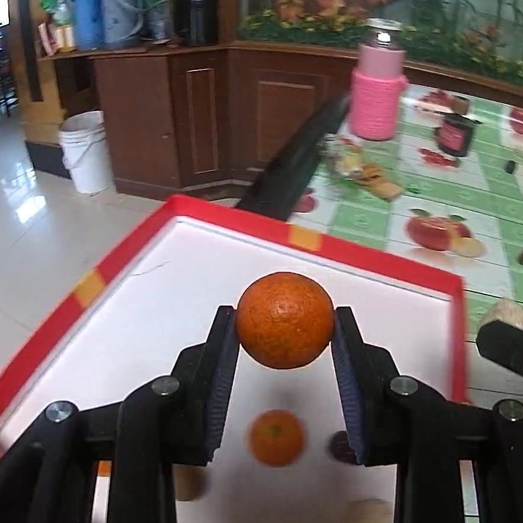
* **the mandarin aperture needed:** 0.031 m
* **deeper object, the red-rimmed tray vs the mandarin:** the red-rimmed tray
